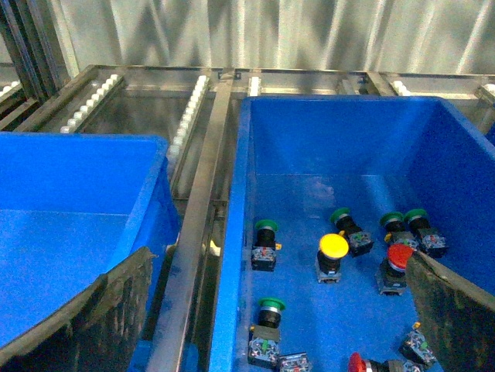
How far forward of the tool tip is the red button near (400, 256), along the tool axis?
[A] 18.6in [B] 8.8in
[B]
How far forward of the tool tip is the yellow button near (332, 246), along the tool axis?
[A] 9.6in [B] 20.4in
[A]
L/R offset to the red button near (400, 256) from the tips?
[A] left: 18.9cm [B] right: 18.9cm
[B]
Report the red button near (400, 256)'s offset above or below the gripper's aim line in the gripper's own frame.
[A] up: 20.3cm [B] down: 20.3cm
[B]
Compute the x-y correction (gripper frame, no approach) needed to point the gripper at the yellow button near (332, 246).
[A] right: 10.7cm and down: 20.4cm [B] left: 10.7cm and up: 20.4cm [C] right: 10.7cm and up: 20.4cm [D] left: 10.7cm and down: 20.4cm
[A]
